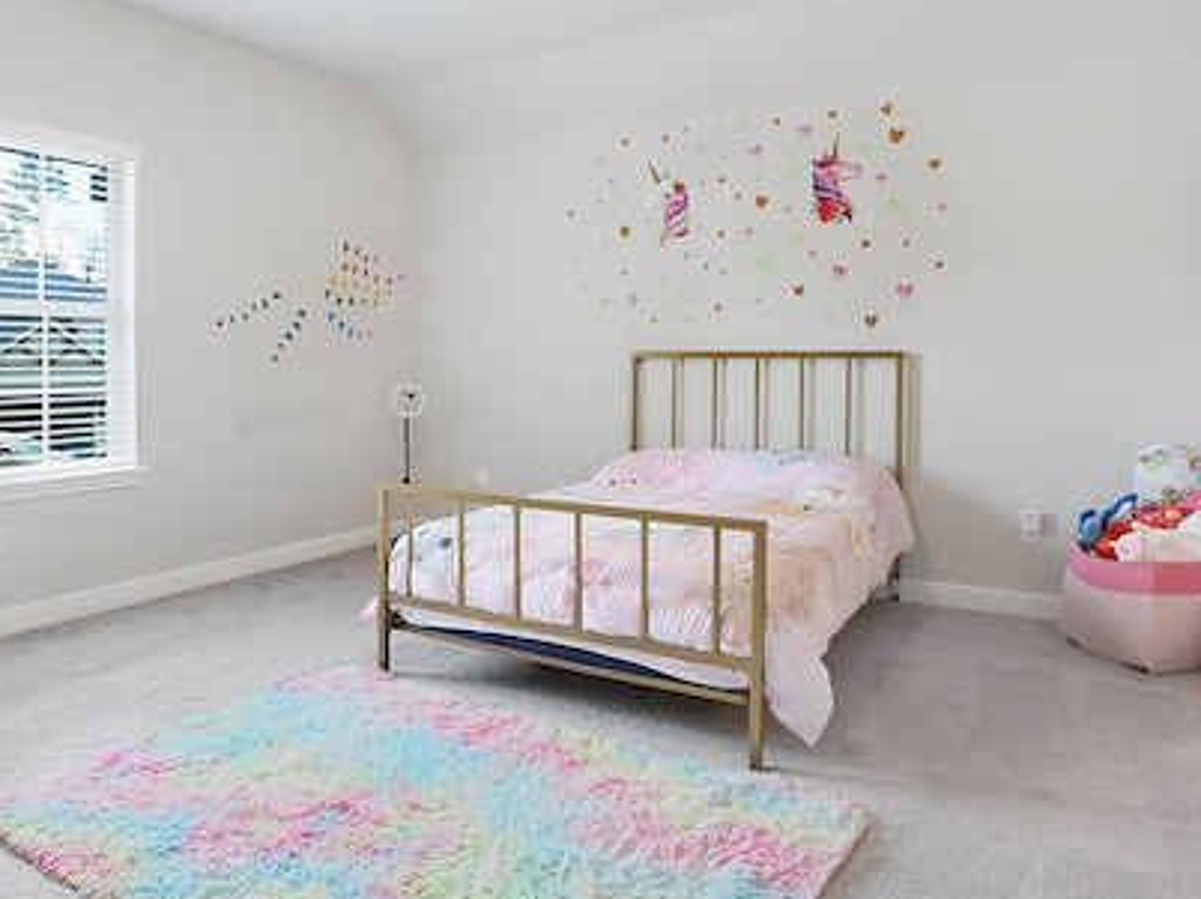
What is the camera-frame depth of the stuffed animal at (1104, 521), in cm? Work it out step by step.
Edges: (1113, 500), (1113, 557)
Real size across the view ~ 21.8 cm
Apparent size = 557 - 500 = 57 px
Focal length ~ 930 px
Depth = focal length * real size / apparent size = 930 * 21.8 / 57 = 355.7 cm
